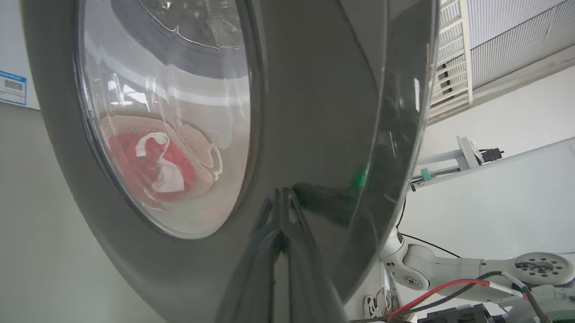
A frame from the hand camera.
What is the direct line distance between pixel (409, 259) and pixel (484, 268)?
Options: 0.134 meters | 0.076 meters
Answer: 0.134 meters
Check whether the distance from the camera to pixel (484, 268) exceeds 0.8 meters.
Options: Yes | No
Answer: No
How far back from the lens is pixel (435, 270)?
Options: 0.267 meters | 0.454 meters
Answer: 0.454 meters
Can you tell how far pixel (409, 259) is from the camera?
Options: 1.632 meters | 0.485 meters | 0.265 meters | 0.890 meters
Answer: 0.485 meters
